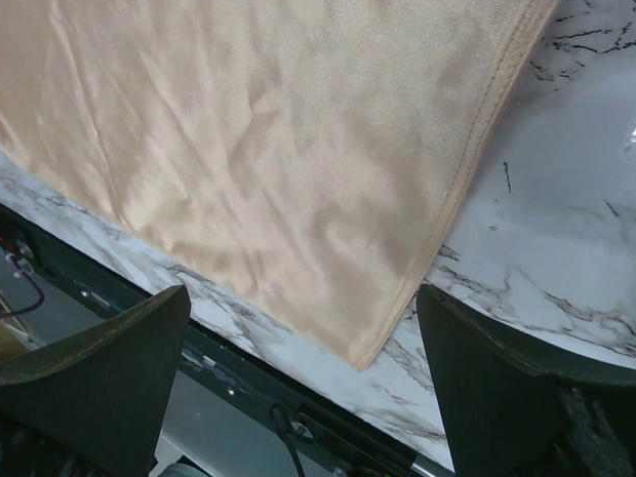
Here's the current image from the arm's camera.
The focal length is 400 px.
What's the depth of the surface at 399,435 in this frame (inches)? 12.7
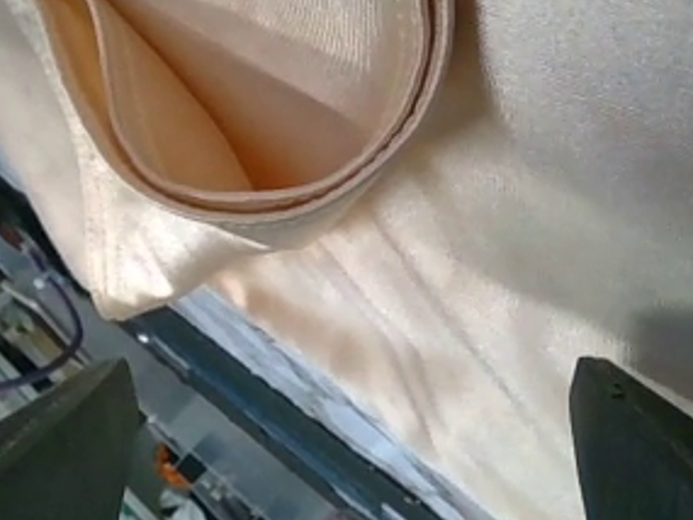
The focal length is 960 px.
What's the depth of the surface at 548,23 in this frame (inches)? 4.3
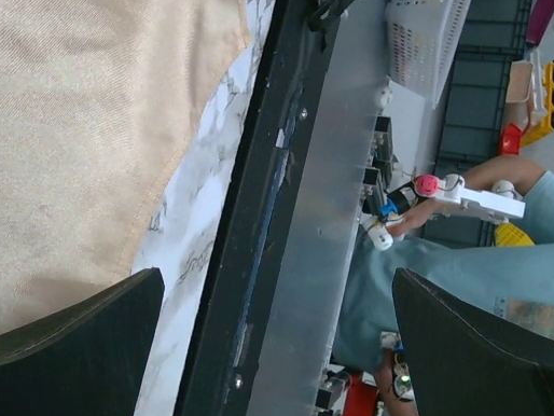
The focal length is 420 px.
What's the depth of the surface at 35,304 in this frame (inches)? 5.9
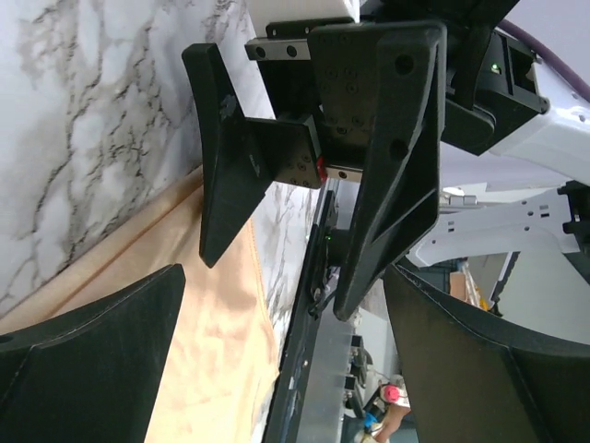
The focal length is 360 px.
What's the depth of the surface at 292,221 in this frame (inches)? 17.5
